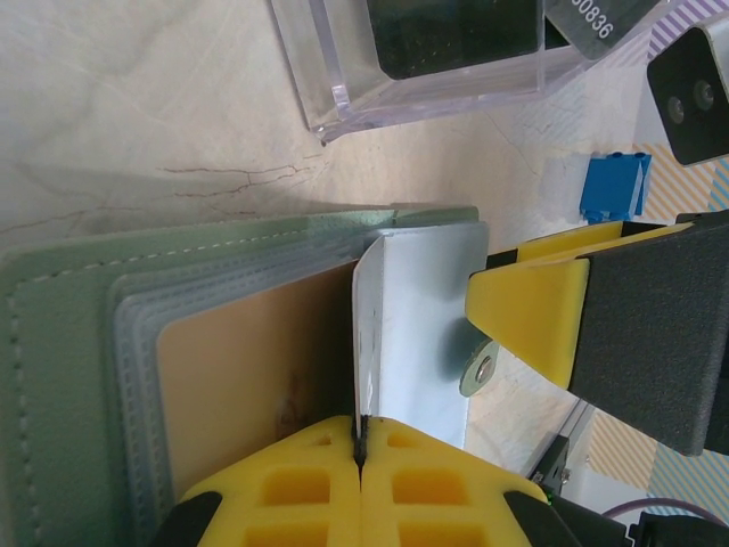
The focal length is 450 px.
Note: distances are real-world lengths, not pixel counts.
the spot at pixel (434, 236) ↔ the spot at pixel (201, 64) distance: 0.084 m
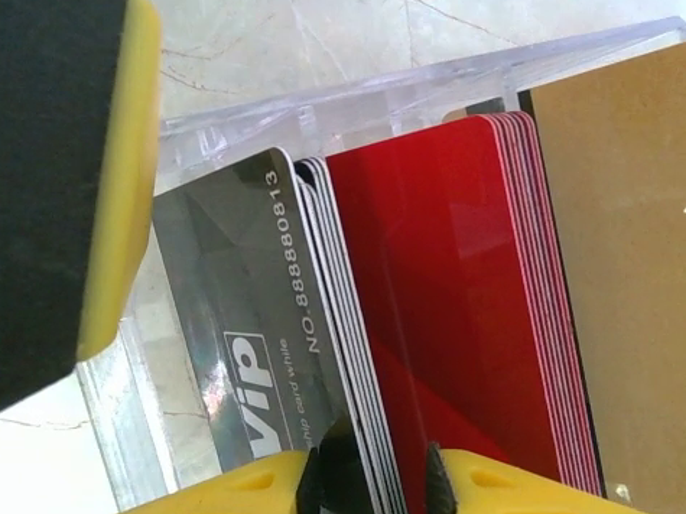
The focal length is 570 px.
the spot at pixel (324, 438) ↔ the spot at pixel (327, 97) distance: 0.088 m
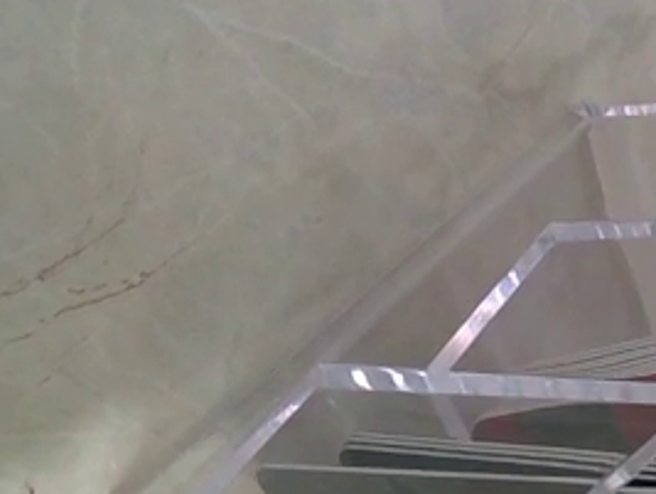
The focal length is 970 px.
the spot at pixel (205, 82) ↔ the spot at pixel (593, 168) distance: 0.070 m
